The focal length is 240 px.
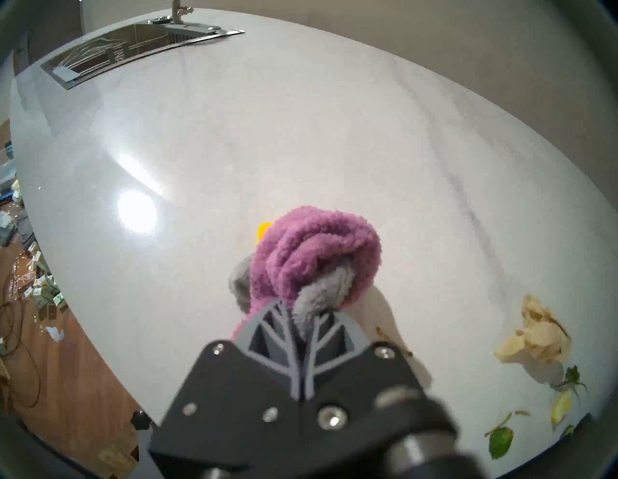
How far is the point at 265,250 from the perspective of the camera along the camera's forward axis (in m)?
0.111

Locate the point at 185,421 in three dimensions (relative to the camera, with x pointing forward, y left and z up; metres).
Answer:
(0.047, 0.028, -0.043)

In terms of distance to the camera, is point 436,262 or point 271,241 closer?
point 271,241

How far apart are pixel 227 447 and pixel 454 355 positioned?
15.7 centimetres

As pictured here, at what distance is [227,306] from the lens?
14.1cm

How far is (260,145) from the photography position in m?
0.240

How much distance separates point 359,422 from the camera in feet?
0.149

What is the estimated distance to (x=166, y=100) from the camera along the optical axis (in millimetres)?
273

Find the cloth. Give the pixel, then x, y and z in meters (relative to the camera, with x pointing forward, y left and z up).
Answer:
(313, 247), at (0.097, -0.004, -0.004)

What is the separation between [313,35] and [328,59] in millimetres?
238

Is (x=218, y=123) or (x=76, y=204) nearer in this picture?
(x=76, y=204)

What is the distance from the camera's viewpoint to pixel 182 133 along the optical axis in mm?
236

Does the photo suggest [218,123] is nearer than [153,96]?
Yes

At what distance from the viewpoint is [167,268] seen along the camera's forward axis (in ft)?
0.489

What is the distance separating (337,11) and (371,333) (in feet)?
3.280

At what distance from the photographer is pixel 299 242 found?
10.0 centimetres

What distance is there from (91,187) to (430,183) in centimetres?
33.2

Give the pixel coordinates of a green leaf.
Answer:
[500, 442]

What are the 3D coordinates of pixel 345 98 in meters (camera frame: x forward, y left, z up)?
(0.338, -0.061, 0.209)

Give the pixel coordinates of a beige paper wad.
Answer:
[534, 338]
